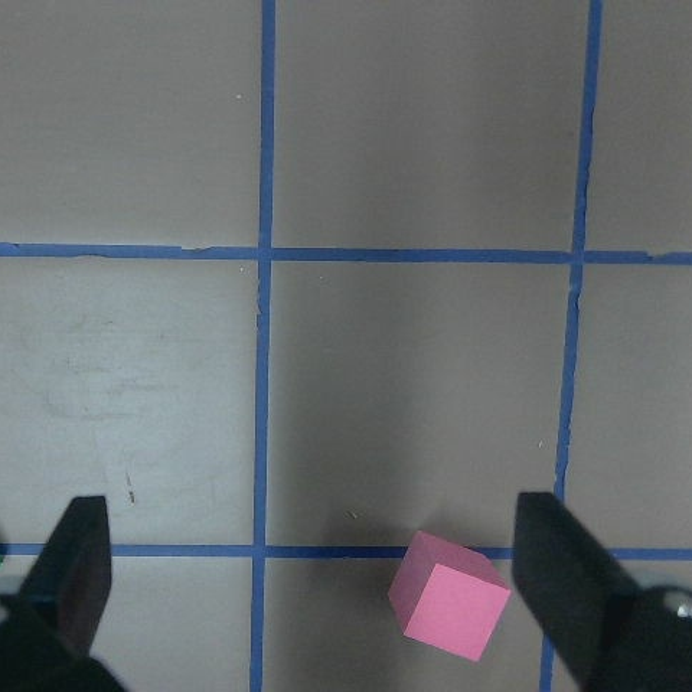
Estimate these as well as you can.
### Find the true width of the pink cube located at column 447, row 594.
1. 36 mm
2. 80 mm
2.

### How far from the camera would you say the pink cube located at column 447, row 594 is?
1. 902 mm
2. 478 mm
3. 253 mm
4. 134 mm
2.

